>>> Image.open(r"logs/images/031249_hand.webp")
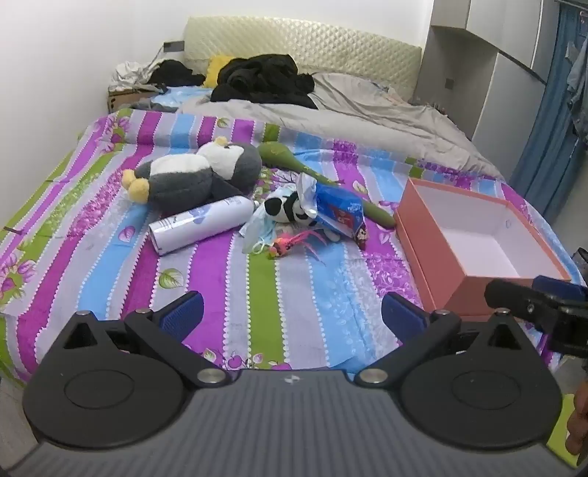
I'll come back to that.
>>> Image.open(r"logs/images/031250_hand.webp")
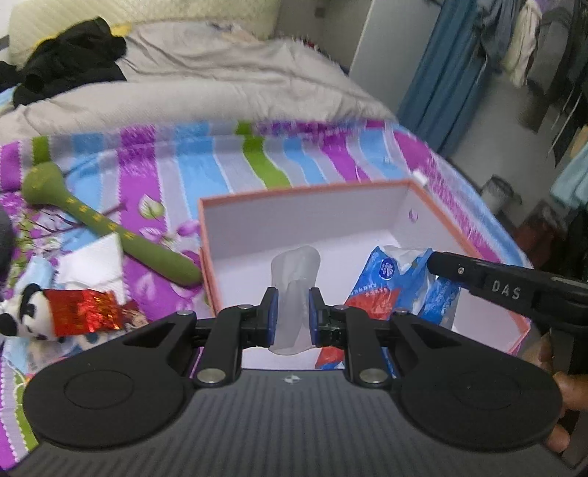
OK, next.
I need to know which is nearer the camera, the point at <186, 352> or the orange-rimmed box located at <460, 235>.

The point at <186, 352>

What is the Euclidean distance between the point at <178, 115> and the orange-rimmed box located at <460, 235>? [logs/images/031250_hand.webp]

Roughly 0.561 metres

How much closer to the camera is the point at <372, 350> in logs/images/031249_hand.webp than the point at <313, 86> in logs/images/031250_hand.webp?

0.394 metres

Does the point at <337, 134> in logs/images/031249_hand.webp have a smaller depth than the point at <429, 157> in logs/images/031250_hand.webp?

No

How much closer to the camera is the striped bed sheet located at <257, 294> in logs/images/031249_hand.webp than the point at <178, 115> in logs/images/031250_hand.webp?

0.089 metres

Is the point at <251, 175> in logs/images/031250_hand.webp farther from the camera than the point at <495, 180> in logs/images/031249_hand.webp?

No

